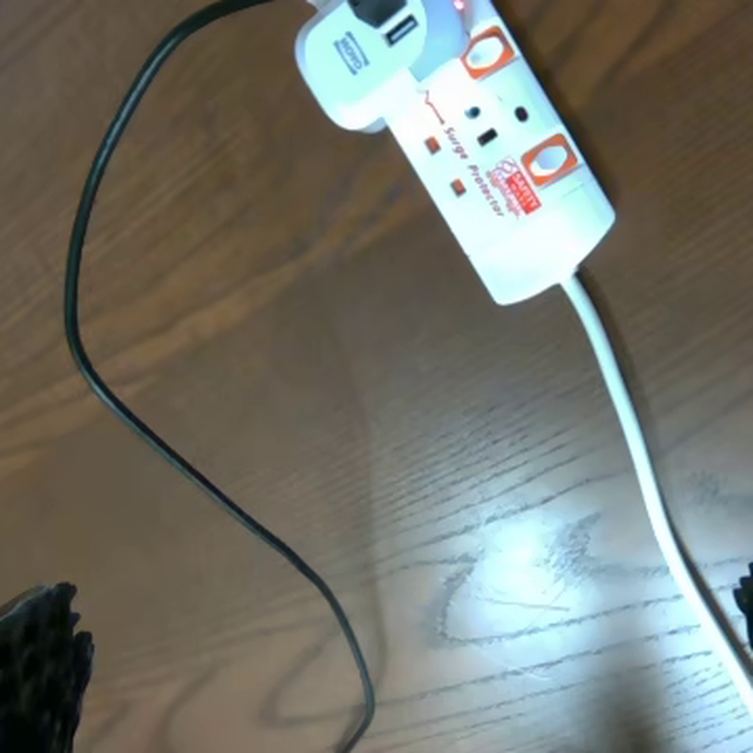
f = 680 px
**Sideways adjustment for the white adapter located at 415,65? In centimetres, please. Round it.**
1 centimetre to the right

**What forward advance puts the fingertips level with the white adapter located at 415,65? In centimetres, please. Round it.**
23 centimetres

**Find how much the white adapter located at 415,65 is above or below the end effector axis, per the wrist camera. In centimetres, please. Round it.**
7 centimetres up

